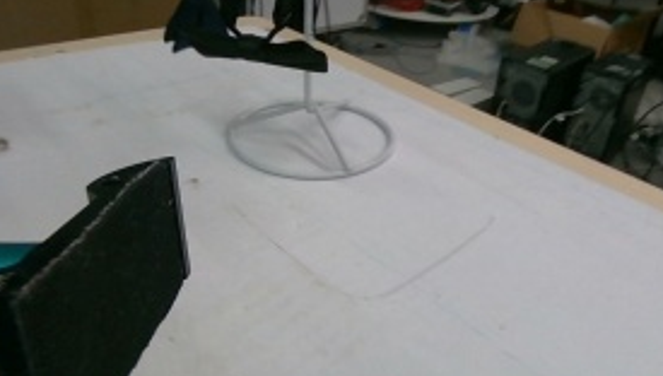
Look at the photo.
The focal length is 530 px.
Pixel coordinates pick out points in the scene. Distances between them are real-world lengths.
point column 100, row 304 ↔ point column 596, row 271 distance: 0.315 metres
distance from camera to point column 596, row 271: 0.315 metres
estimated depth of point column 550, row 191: 0.390 metres
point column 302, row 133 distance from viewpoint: 0.448 metres
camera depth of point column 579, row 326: 0.278 metres
